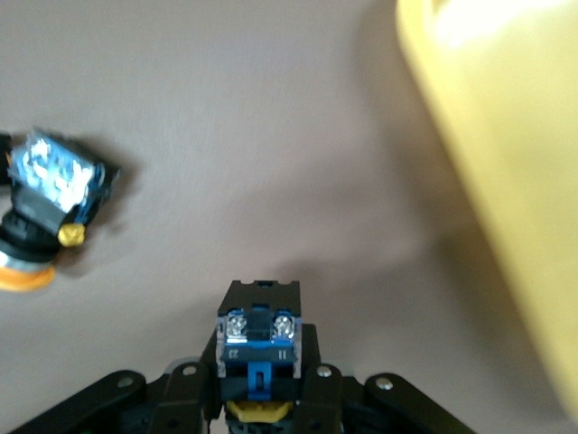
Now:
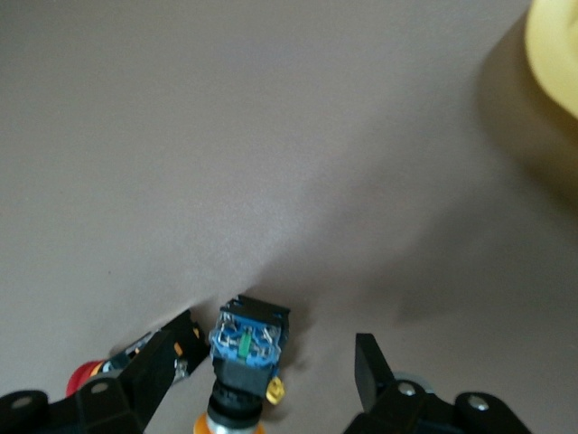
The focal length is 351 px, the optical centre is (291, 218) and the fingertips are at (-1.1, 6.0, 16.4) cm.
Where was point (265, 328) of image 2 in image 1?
[79, 165]
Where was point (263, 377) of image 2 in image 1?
[60, 214]
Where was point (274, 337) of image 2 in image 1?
[86, 177]
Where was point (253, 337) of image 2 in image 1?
[62, 170]
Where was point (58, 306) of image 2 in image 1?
out of view
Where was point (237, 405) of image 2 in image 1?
[22, 233]
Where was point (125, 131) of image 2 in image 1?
out of view
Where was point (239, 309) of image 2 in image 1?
[60, 141]
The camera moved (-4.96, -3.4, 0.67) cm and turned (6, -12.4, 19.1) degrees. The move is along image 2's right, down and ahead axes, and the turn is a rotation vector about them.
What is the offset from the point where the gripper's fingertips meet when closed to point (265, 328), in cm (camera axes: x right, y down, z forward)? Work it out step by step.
In image 1: (79, 165)
Lens distortion: small
Corrected for the turn = (79, 165) rotated by (-6, 12.4, -19.1) degrees = (172, 258)
Parallax in x = 172 - 265 = -93 px
Pixels from centre = 172 - 291 = -119 px
Depth = (focal length × move right - pixels from centre × move ahead) / parallax = (351 × (-4.96) - (-119) × 0.67) / (-93) = (-1740.96 - (-79.73)) / (-93) = -1661.23 / (-93) = 17.9 cm
Right of the camera = (x - centre x) × depth / focal length = (265 - 291) × 17.9 / 351 = -1.3 cm
Down from the camera = (y - centre y) × depth / focal length = (328 - 218) × 17.9 / 351 = 5.6 cm
From the fingertips = (right, down, depth) - fingertips = (-1.3, 5.6, 17.9) - (-1.1, 6.0, 16.4) = (-0.2, -0.4, 1.5) cm
Is that point where the fingertips would close? maybe
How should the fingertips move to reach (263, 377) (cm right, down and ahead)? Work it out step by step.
In image 1: (60, 214)
Lens distortion: small
Corrected for the turn = (60, 214) rotated by (-6, 12.4, -19.1) degrees = (169, 306)
Parallax in x = 169 - 263 = -94 px
Pixels from centre = 169 - 291 = -122 px
Depth = (focal length × move right - pixels from centre × move ahead) / parallax = (351 × (-4.96) - (-122) × 0.67) / (-94) = (-1740.96 - (-81.74)) / (-94) = -1659.22 / (-94) = 17.7 cm
Right of the camera = (x - centre x) × depth / focal length = (263 - 291) × 17.7 / 351 = -1.4 cm
Down from the camera = (y - centre y) × depth / focal length = (377 - 218) × 17.7 / 351 = 8.0 cm
From the fingertips = (right, down, depth) - fingertips = (-1.4, 8.0, 17.7) - (-1.1, 6.0, 16.4) = (-0.3, 2.0, 1.3) cm
Is that point where the fingertips would close? no
